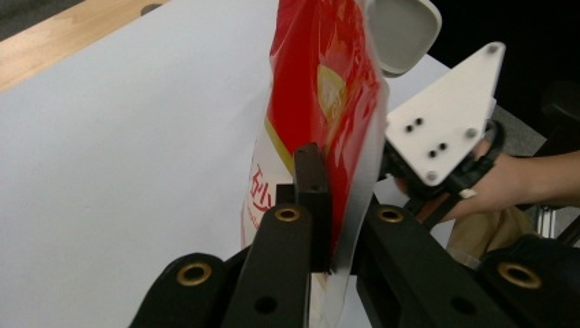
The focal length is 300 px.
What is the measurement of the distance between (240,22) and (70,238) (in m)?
0.36

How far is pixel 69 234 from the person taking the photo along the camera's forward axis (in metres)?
0.27

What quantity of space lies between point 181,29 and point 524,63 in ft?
3.47

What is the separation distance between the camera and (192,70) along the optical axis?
15.31 inches

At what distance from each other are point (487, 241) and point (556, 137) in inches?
7.77

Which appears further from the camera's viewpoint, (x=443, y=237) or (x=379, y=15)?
(x=443, y=237)

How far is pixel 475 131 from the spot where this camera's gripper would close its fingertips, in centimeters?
11.6

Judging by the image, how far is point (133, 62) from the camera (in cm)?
37.3

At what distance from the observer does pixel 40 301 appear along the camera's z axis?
24.4 cm

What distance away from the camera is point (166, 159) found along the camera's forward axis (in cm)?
32.5

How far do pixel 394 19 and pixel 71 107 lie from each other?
1.157 feet

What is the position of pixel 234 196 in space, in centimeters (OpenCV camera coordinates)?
(-6.1, 3.5, 32.6)

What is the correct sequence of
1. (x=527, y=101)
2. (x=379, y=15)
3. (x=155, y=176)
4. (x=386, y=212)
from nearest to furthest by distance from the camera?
(x=386, y=212) < (x=379, y=15) < (x=155, y=176) < (x=527, y=101)

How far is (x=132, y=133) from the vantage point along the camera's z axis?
1.081ft

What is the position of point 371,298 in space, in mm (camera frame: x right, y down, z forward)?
(20, 33, 72)

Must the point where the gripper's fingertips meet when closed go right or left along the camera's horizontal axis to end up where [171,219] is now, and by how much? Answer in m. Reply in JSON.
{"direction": "left", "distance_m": 0.129}

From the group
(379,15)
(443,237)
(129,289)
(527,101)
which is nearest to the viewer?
(129,289)

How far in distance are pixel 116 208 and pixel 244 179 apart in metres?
0.13

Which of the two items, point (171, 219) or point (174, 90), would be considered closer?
point (171, 219)

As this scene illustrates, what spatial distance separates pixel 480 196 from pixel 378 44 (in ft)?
0.58

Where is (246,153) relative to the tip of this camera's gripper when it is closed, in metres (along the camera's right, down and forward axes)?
(-0.061, -0.014, 0.241)

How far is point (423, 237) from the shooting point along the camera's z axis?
0.218 feet

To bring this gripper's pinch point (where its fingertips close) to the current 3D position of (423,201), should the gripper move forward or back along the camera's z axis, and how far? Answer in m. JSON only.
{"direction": "forward", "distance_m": 0.114}

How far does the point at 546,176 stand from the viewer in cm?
25.0

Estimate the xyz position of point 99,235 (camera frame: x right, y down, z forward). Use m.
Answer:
(-0.179, 0.067, 0.276)

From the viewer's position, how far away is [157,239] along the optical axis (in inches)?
11.27
